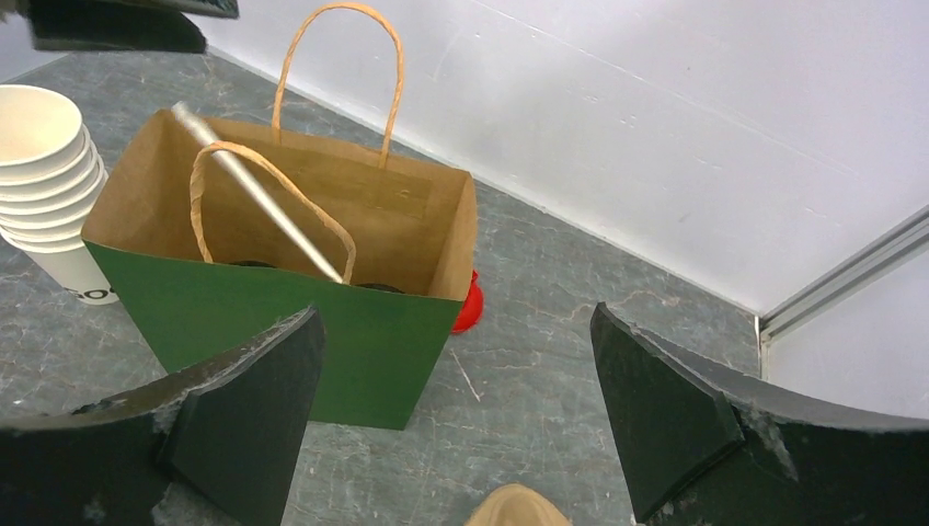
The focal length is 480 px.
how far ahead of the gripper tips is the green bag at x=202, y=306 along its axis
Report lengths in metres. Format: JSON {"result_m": 0.083}
